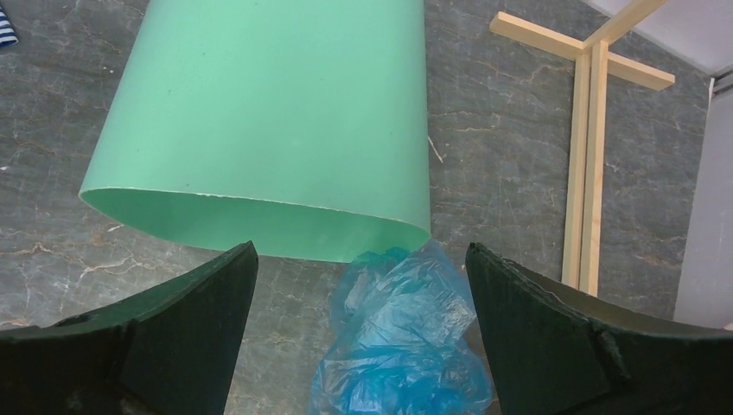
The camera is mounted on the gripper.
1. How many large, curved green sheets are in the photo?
One
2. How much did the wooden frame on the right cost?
Can't tell from the photo
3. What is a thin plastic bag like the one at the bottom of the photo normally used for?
Holding trash or carrying things
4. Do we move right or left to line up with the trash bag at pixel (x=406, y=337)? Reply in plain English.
With the gripper as reference, the trash bag at pixel (x=406, y=337) sits to the right.
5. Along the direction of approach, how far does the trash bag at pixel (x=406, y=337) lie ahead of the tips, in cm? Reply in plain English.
The axial distance from the jaws to the trash bag at pixel (x=406, y=337) is 1.8 centimetres.
